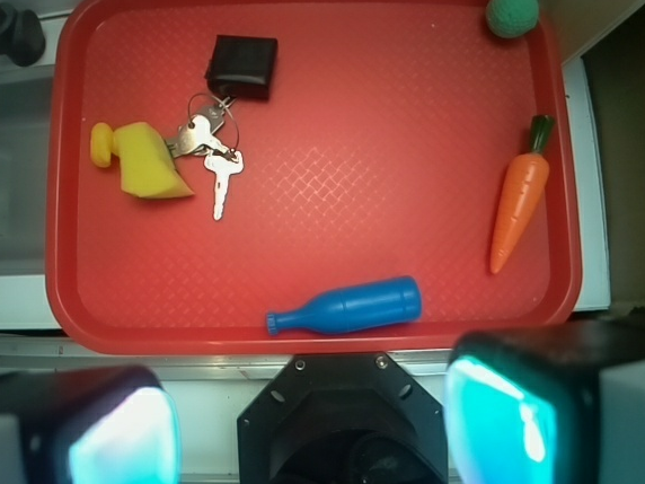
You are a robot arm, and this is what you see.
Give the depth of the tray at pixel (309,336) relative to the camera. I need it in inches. That's 11.2 inches.
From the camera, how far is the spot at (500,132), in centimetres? Roughly 32.1 centimetres from the viewpoint.
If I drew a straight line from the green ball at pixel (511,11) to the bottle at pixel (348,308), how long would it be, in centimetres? Best guess: 27.7 centimetres.
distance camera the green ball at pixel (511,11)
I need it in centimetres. Close to 29.9 centimetres.
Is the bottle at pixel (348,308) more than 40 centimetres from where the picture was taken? no
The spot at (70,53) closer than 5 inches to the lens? no
